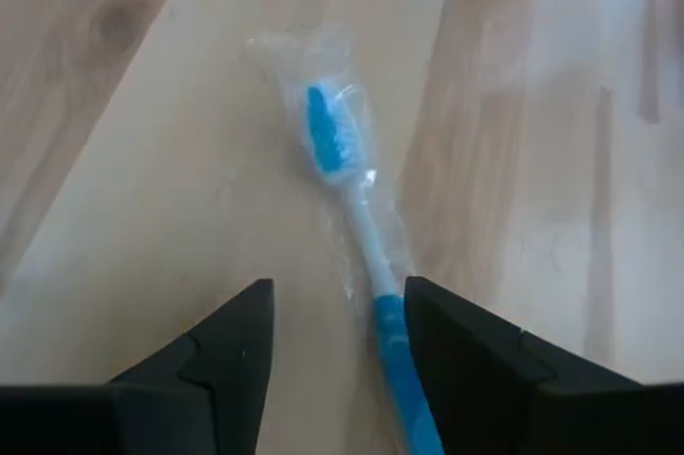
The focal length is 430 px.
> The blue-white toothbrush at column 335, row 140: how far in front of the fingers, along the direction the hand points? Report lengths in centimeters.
2.5
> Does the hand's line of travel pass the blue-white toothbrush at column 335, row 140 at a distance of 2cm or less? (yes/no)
No
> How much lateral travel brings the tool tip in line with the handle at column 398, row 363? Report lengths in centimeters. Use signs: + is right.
1.7
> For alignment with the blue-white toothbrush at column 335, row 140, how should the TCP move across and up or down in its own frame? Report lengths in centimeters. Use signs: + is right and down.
(-0.1, -3.4)
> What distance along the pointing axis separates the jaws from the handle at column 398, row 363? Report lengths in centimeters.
0.6
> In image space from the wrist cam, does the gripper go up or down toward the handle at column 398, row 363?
down
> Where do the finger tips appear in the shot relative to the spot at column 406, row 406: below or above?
Above
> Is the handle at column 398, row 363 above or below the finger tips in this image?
Below
